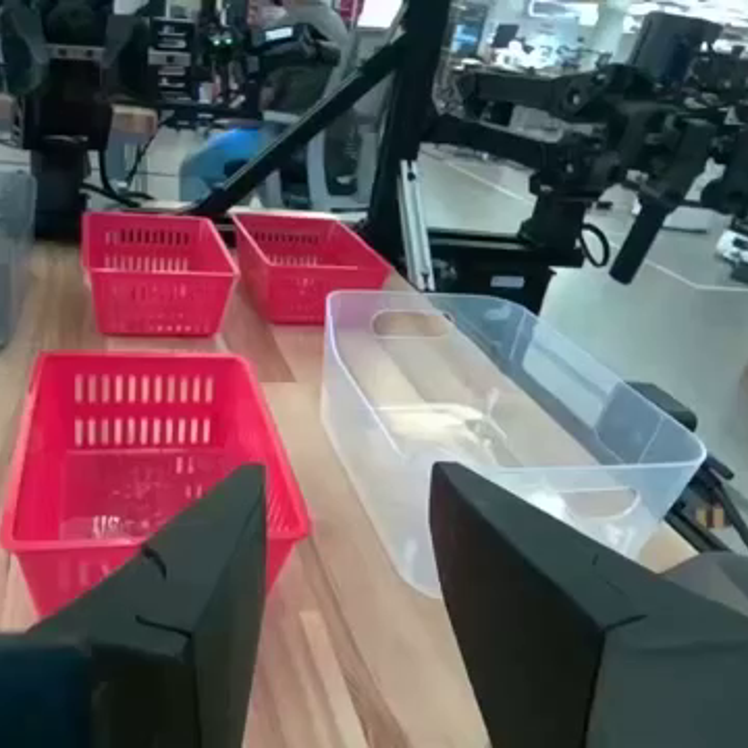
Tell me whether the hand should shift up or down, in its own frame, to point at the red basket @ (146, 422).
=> down
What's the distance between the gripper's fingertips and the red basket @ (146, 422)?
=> 290 millimetres
